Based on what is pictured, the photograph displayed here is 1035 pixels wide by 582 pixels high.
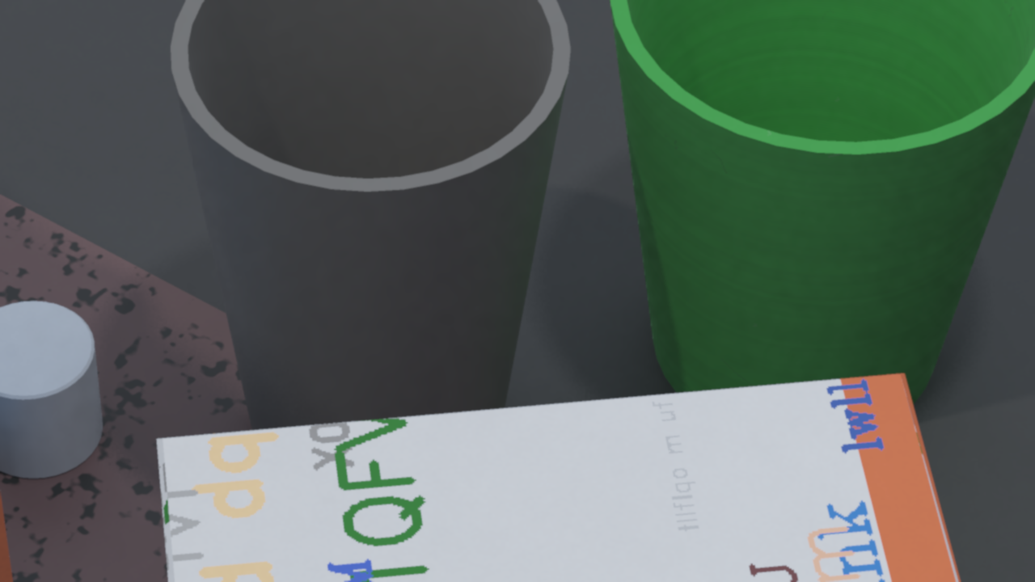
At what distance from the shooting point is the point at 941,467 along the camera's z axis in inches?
27.27

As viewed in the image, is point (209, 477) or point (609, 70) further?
point (609, 70)

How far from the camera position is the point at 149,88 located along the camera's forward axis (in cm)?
75.9

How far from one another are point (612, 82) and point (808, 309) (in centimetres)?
12.1

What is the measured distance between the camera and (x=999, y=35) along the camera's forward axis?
66.8 centimetres

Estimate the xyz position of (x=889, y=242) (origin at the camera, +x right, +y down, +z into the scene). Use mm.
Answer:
(67, -9, 642)

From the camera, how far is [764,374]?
2.222 ft

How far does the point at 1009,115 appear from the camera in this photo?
631 millimetres

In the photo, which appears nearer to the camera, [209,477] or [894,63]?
[209,477]

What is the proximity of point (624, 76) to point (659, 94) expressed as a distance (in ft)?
0.057

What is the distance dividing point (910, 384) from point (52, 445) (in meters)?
0.165

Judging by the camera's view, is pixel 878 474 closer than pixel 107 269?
Yes

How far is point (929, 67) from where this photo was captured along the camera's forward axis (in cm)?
69.0

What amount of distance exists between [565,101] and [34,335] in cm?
13.9

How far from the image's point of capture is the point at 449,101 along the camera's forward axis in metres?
0.667

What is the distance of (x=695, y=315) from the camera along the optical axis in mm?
675

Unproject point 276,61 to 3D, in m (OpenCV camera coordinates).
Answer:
(-0.044, -0.042, 0.657)

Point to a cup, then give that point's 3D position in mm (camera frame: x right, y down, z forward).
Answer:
[378,251], at (-24, -7, 614)
